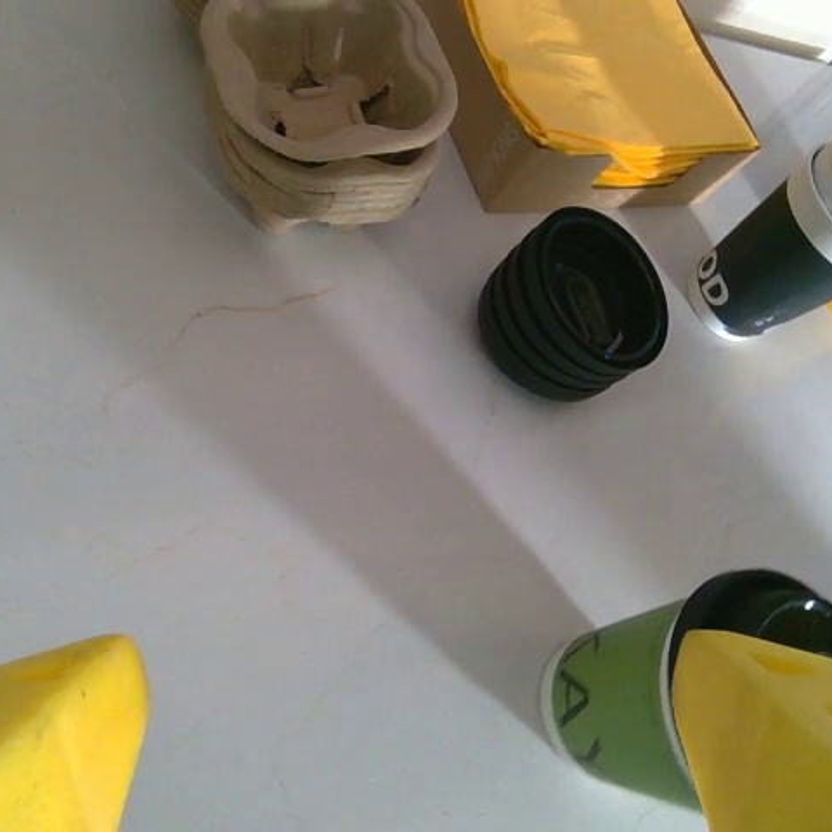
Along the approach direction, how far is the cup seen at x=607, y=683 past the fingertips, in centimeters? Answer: 11.8 centimeters ahead.
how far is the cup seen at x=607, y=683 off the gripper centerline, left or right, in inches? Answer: Should be 3.0 inches right.
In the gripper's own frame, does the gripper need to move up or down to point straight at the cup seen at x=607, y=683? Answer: Shift down.
